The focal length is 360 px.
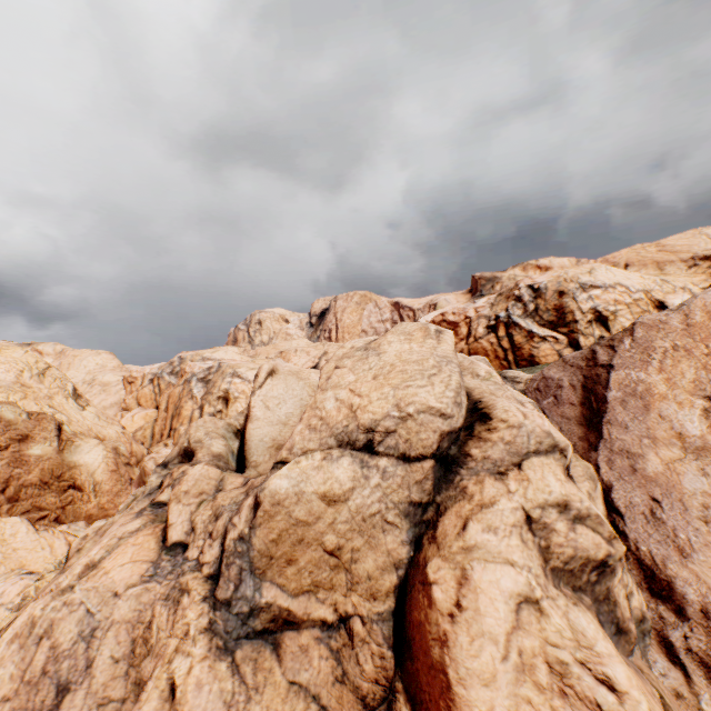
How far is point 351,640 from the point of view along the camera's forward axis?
170 inches

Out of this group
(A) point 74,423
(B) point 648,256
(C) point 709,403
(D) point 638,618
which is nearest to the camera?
(D) point 638,618

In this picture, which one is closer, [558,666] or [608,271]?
[558,666]

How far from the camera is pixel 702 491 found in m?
4.68

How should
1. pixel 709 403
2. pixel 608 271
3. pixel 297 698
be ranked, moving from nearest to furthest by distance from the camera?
1. pixel 297 698
2. pixel 709 403
3. pixel 608 271

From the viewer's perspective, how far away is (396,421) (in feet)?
15.3

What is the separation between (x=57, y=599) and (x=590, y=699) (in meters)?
6.32

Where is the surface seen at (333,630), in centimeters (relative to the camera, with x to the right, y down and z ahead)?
(-27, 347, 448)

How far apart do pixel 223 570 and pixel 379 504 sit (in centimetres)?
237

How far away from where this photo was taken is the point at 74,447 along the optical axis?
2941cm

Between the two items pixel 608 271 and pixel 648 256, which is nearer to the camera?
pixel 608 271

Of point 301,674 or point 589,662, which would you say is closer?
point 589,662

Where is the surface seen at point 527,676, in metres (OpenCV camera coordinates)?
(1.45, 2.71, 3.00)

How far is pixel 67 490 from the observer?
88.8ft

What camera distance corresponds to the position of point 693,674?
4.16 m

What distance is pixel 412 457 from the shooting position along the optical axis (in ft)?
14.7

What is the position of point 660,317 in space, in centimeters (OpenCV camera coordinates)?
(504, -63, 588)

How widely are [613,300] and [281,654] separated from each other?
61.2 meters

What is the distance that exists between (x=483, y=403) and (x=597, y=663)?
8.99 ft

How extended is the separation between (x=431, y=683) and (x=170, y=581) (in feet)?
12.7

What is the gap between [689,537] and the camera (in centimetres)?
455

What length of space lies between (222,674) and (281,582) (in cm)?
107

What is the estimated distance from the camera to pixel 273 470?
5.11 metres
